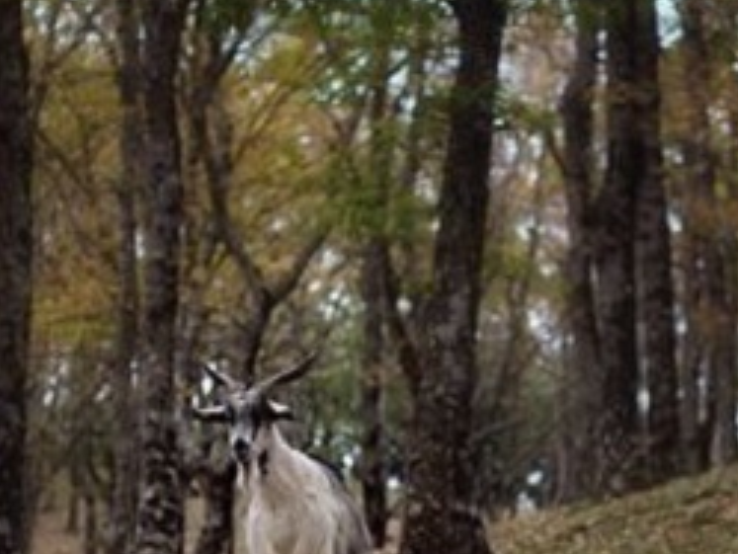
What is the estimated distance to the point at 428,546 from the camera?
15725mm

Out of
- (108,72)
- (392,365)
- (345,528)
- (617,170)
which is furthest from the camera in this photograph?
(392,365)

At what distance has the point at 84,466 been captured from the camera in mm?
47401

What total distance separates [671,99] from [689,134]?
4.61 ft

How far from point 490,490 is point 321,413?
794 centimetres

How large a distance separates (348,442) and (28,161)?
1485 inches

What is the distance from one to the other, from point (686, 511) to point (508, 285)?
2090cm

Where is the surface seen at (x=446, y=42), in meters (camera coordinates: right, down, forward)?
(1.12, -3.38, 23.49)

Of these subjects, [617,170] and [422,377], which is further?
[617,170]

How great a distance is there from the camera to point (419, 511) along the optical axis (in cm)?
1570

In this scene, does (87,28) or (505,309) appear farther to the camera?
(505,309)

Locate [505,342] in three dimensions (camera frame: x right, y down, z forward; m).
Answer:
(4.31, 2.06, 51.08)

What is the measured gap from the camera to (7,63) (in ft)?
56.0

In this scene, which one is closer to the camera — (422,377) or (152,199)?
(422,377)

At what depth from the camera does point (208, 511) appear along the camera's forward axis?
921 inches

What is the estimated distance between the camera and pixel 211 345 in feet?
142

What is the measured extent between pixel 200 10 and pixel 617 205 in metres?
8.57

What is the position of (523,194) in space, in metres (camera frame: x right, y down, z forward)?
(4.12, -2.22, 43.16)

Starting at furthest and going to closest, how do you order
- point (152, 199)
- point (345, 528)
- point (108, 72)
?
point (108, 72) > point (152, 199) > point (345, 528)

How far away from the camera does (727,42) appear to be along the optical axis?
26680 mm

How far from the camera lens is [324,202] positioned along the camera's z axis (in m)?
27.1

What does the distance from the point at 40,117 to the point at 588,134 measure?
33.5 feet

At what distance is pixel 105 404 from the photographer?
44.5 m
